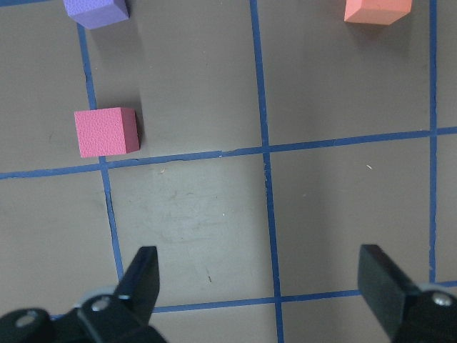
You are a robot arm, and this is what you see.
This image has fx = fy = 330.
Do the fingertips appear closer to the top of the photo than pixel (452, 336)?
yes

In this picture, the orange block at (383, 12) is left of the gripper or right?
right

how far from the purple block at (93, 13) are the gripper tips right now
0.39 m

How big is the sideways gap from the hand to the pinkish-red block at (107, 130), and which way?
0.18 m to the left

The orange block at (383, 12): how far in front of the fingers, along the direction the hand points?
0.29 m

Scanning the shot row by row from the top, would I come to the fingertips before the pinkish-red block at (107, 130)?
no

